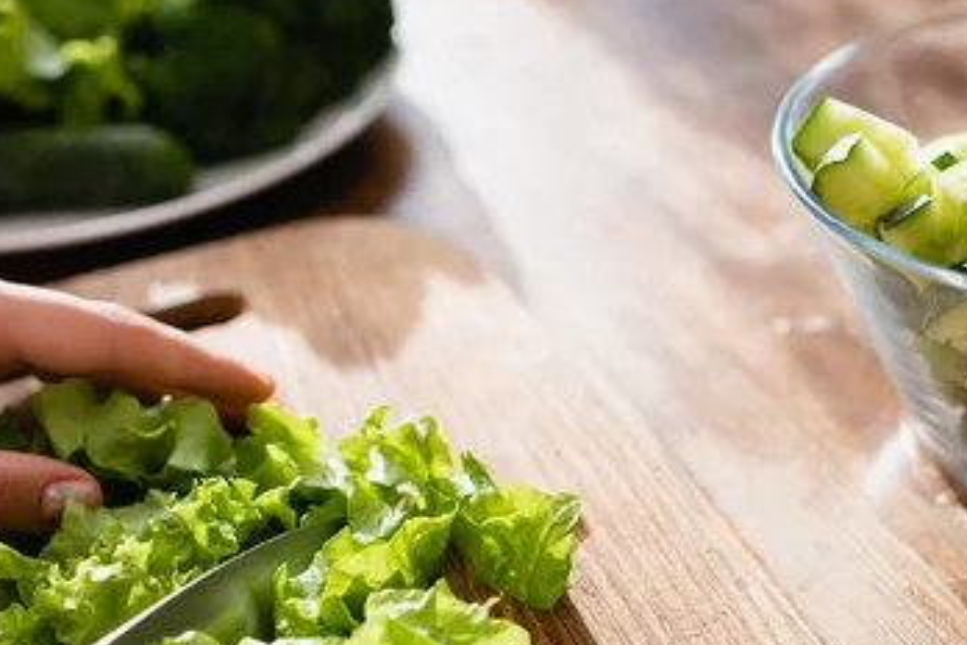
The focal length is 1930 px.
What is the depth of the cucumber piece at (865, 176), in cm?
51.2
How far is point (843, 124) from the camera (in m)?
0.528
